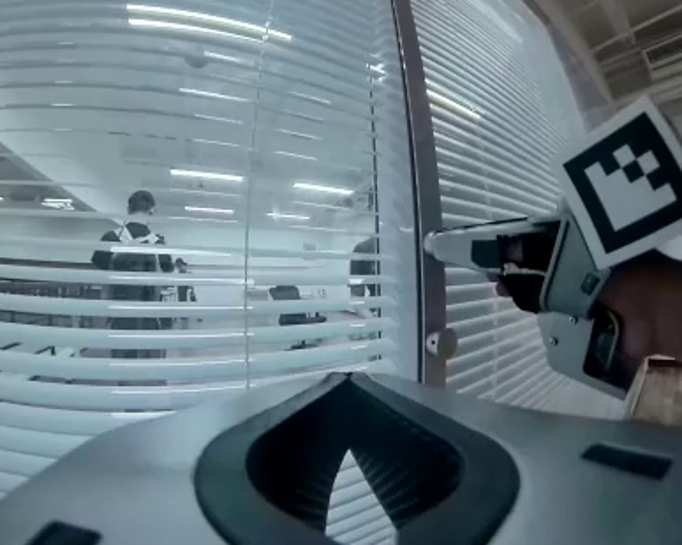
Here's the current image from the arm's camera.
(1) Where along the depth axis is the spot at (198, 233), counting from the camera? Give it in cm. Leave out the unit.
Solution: 17.9
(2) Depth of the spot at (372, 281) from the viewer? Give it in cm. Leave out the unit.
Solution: 24.4
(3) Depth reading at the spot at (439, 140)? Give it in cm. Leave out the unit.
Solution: 30.0
